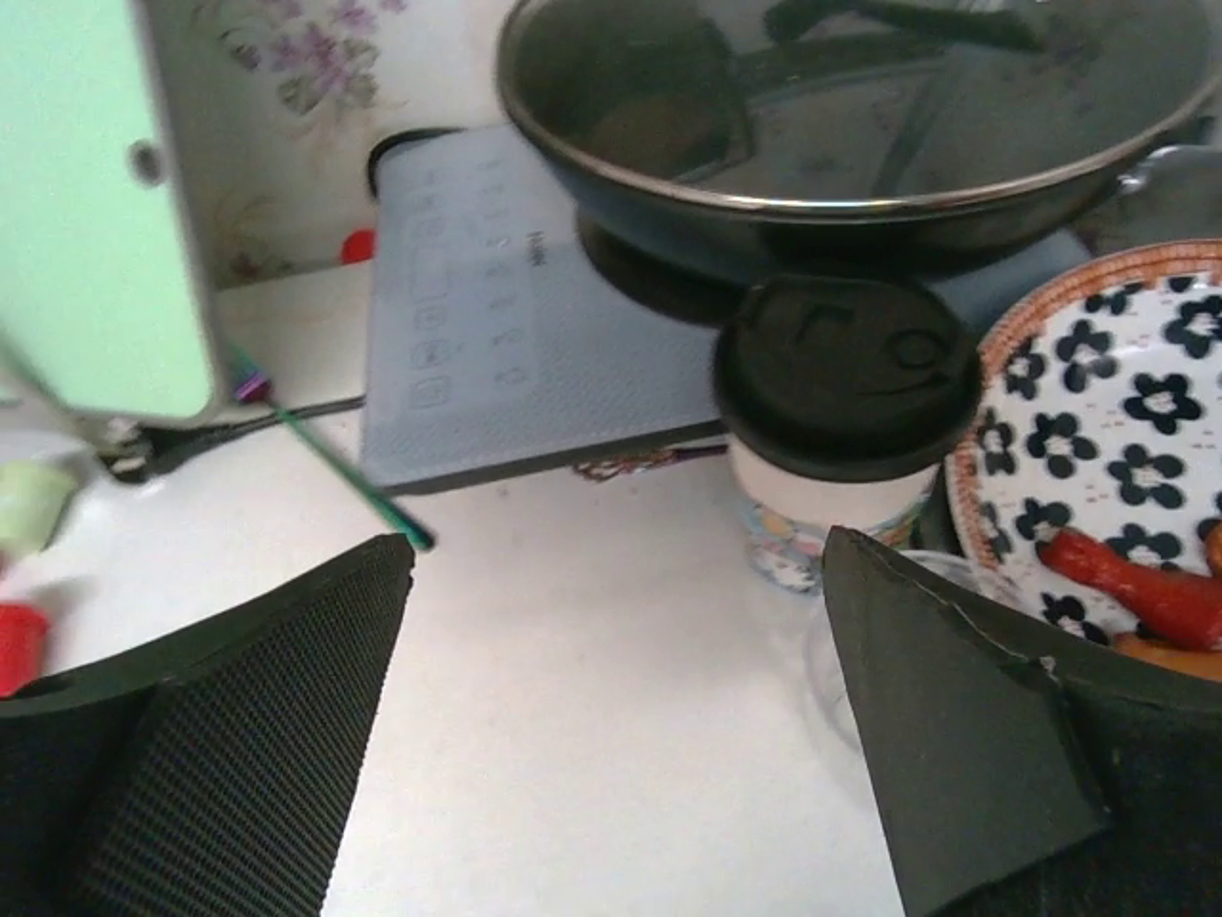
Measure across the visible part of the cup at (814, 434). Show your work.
Real size ≈ 7.1 cm
Opposite edges: (730, 434), (963, 434)
Apparent size = 963 - 730 = 233 px
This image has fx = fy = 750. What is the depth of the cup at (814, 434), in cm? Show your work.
Distance from the camera = focal length * real size / apparent size = 750 * 7.1 / 233 = 22.9 cm
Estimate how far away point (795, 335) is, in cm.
24.4
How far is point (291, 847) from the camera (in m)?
0.099
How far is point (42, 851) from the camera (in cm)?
6.0
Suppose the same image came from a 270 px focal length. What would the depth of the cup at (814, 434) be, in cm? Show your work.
Distance from the camera = focal length * real size / apparent size = 270 * 7.1 / 233 = 8.2 cm
